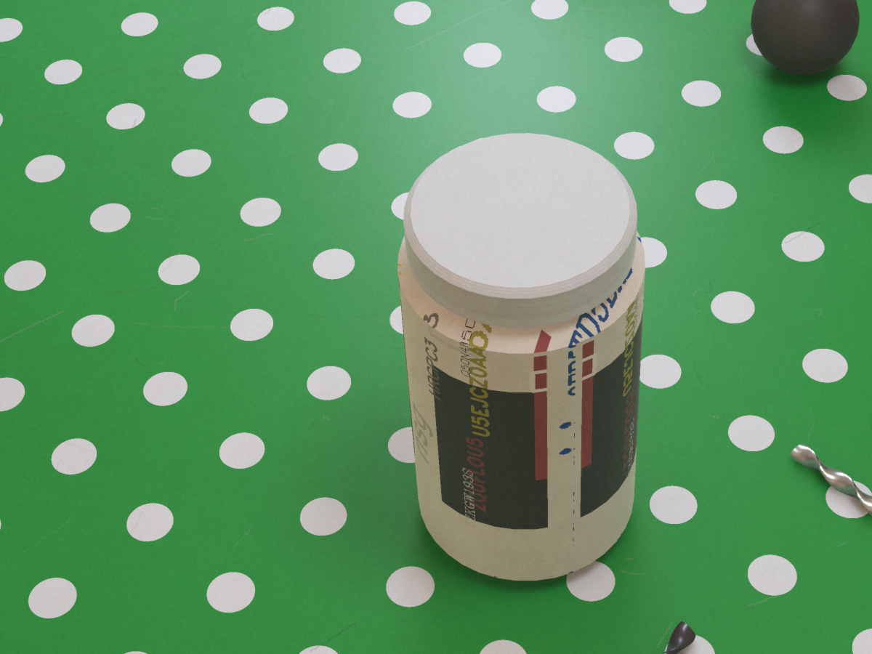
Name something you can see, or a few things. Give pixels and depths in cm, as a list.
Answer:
- jar (523, 352): 49.5 cm

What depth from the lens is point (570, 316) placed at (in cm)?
49.2

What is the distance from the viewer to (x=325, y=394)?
24.89 inches

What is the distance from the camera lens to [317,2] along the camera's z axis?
769 mm

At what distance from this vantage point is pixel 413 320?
1.679 ft

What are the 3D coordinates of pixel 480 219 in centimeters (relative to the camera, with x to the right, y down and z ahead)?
(1.2, -2.8, 50.0)

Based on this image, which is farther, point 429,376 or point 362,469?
point 362,469

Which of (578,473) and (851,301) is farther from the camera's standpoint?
(851,301)

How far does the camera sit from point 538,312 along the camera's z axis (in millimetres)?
488

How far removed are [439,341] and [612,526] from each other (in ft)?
0.33

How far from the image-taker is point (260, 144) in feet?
2.35

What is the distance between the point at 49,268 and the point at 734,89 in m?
0.26

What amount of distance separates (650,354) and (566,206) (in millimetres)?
146

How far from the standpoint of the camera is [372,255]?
0.67 meters

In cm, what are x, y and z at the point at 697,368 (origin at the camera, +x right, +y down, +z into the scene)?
(8.6, 1.4, 63.2)

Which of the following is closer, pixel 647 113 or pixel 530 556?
pixel 530 556

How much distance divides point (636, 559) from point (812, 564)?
0.05 m

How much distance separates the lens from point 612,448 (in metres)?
0.54
